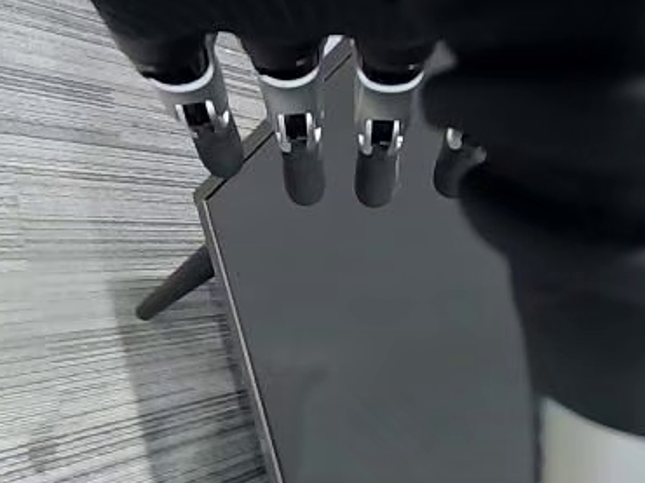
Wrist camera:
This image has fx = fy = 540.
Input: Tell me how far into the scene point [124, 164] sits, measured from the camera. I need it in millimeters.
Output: 758 millimeters
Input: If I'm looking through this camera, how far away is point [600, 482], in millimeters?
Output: 69 millimeters
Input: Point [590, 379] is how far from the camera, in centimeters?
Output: 6.4 centimeters
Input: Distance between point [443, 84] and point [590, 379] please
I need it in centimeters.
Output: 4.1 centimeters
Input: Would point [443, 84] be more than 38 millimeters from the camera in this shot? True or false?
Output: true
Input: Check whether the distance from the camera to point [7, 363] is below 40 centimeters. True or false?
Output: false
